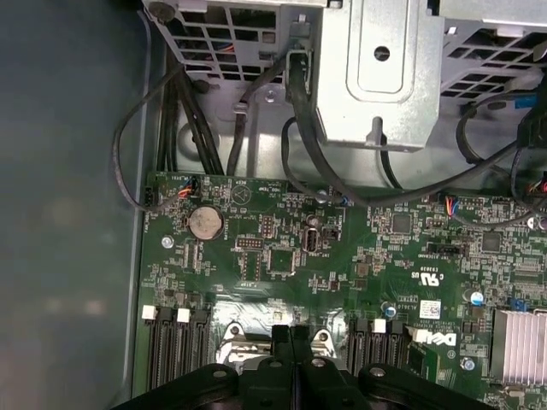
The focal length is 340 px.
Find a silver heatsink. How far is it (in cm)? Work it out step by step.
Location: (516, 342)
Endpoints: (518, 383), (521, 311)
Span in pixels = sqrt((521 - 518)**2 + (383 - 311)**2) = 72 px
True span ~ 4.4 cm
Distance from the camera = focal length * true span / span in pixels = 340 * 4.4 / 72 = 20.8 cm
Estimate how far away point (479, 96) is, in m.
0.213
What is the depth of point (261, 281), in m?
0.213
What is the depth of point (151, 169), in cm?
22.0
